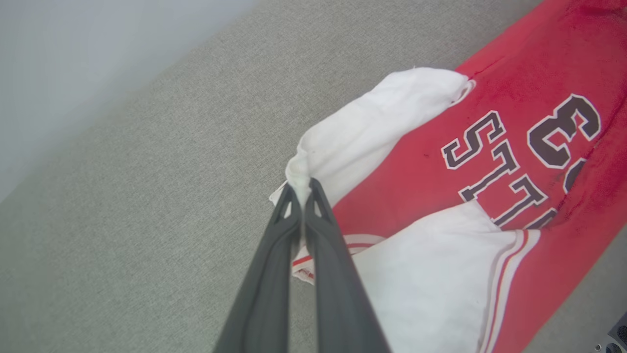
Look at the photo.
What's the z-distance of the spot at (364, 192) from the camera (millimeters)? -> Estimated at 212 millimetres.
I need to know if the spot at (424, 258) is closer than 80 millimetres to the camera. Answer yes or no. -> No
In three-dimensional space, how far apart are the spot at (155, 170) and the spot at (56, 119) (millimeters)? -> My estimate is 328 millimetres.
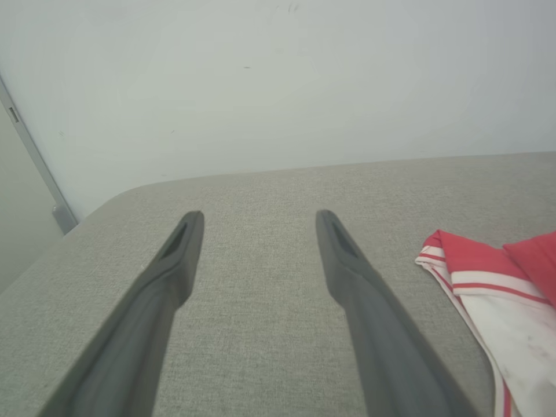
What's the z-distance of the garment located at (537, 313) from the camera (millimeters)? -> Estimated at 197 millimetres.
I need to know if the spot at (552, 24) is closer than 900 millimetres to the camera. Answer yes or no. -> Yes
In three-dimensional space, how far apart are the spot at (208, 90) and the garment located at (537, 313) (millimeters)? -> My estimate is 641 millimetres.
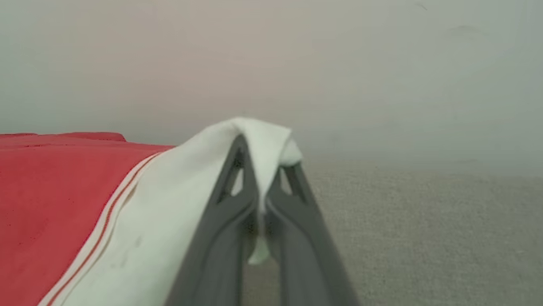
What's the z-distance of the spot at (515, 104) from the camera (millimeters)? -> Estimated at 465 millimetres.
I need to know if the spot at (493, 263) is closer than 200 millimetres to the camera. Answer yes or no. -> No
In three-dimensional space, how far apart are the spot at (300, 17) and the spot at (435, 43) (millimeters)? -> My estimate is 159 millimetres.
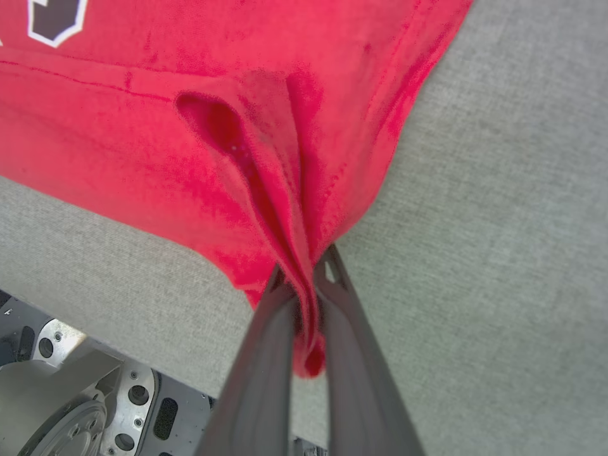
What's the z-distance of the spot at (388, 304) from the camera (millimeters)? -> Estimated at 126 millimetres.
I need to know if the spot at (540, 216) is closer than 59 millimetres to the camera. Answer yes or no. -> No
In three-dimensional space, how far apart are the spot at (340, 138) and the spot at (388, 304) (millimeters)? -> My estimate is 69 millimetres.
